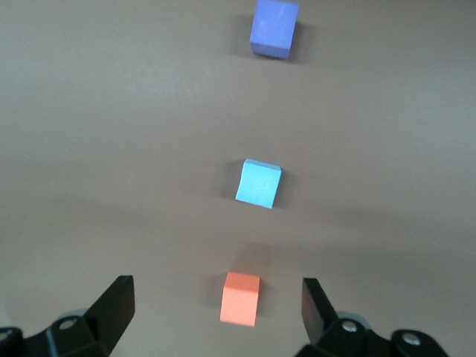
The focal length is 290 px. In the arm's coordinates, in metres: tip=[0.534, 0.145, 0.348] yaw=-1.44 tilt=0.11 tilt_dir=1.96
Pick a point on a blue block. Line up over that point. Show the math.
Blue block: at (260, 176)
Going straight down, the gripper lands at: (251, 190)
Gap right in the picture ≈ 0.015 m
Gap up in the picture ≈ 0.023 m
Picture right, in the arm's axes = (cos(yaw), sin(yaw)) = (cos(-1.44), sin(-1.44)) = (0.130, -0.991)
Picture up, in the arm's axes = (-sin(yaw), cos(yaw)) = (0.991, 0.130)
Move = gap right × picture right + gap up × picture up = 0.015 × (0.130, -0.991) + 0.023 × (0.991, 0.130) = (0.025, -0.012) m
Target = tip + move = (0.534, 0.145) + (0.025, -0.012) = (0.559, 0.133) m
Distance to move = √(0.025² + (-0.012)²) = 0.028 m
Lined up before moving (within 0.02 m)? 0.028 ≥ 0.02, so no
